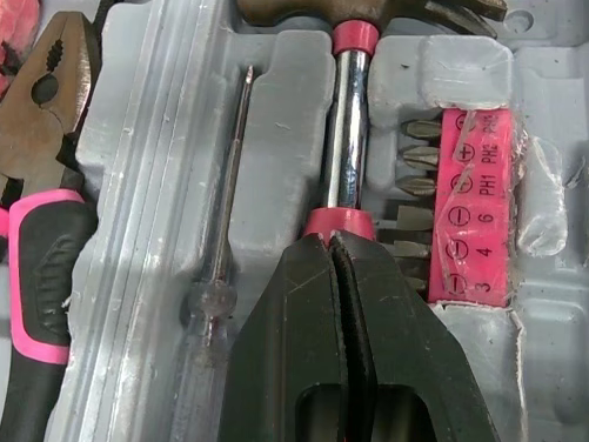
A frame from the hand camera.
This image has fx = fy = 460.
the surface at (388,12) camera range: 12.6 centimeters
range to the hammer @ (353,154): 11.8 centimeters
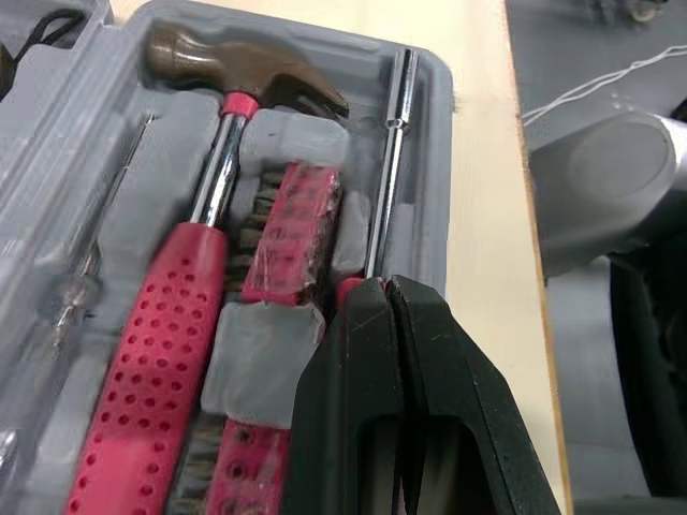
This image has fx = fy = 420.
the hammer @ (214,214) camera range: 12.7 centimeters
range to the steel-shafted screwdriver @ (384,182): 14.0 centimeters
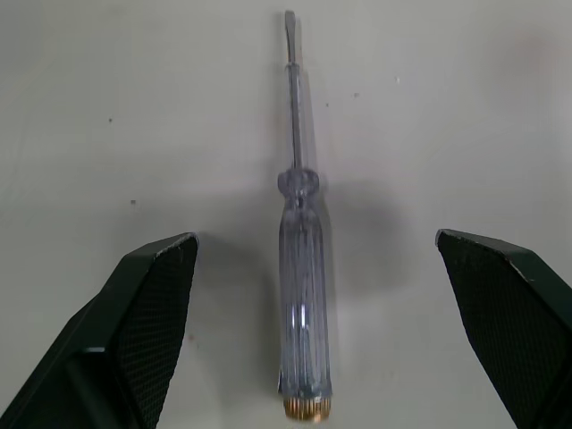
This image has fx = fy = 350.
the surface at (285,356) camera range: 9.7 centimeters
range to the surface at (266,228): 11.4 centimeters
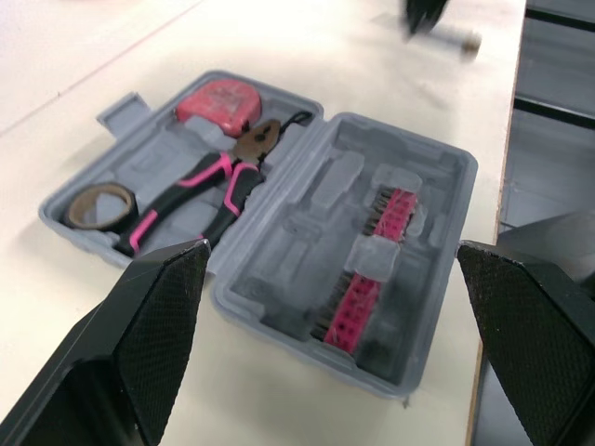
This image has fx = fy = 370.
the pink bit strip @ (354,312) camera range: 20.4 centimeters
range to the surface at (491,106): 37.0 centimeters
